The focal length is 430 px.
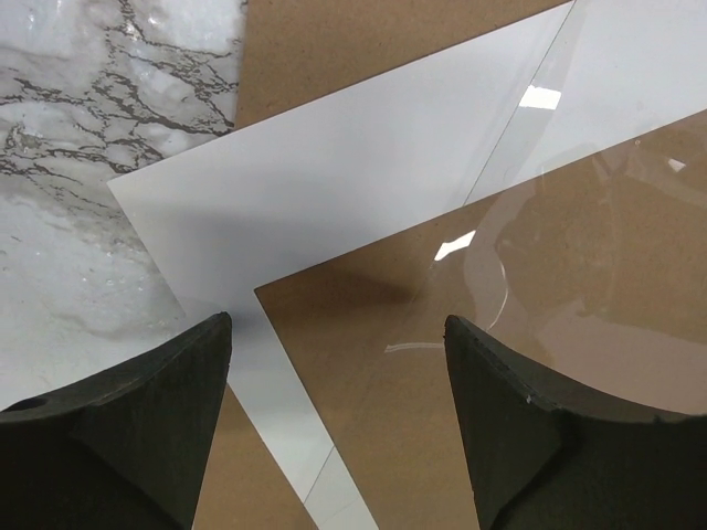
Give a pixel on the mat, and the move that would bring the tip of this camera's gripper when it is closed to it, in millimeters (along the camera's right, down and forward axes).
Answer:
(333, 166), offset (-1, -53, -9)

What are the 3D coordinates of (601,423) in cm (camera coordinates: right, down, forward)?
(3.1, 2.0, 5.5)

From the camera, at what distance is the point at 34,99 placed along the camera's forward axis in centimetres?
12.0

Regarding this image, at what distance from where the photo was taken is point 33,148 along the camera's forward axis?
0.12m

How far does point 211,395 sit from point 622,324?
172mm

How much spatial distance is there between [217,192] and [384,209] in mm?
55

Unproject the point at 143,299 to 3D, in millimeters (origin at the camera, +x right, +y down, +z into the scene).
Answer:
(-73, 10, 147)

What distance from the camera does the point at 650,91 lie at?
0.490 ft

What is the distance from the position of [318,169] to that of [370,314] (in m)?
0.06

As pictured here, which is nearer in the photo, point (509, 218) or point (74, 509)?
point (74, 509)

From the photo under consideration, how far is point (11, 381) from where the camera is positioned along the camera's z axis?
0.495ft

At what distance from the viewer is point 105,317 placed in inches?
5.80

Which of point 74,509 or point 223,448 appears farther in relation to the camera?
point 223,448

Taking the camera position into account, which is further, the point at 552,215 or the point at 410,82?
the point at 552,215

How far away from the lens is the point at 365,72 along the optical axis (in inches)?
5.17

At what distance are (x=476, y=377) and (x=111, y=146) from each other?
12.3 centimetres

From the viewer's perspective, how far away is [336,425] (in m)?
0.18

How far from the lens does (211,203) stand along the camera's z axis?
0.454ft
